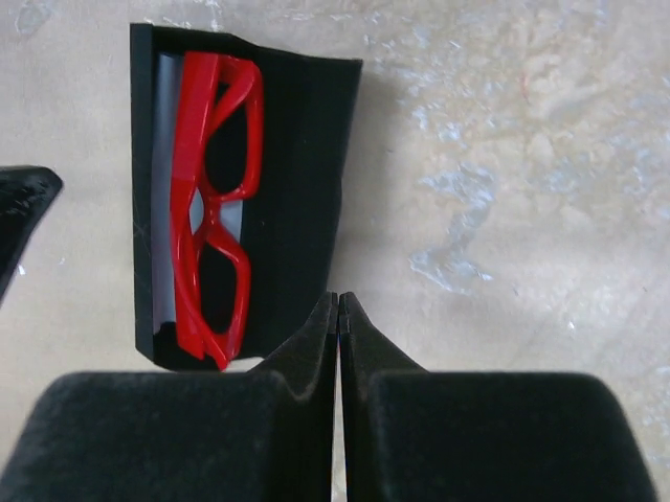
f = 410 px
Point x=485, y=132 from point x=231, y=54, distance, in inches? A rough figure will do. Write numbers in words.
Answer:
four inches
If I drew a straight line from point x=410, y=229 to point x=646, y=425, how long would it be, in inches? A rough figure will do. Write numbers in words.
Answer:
six inches
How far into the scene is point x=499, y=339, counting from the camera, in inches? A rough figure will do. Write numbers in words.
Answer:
eight inches
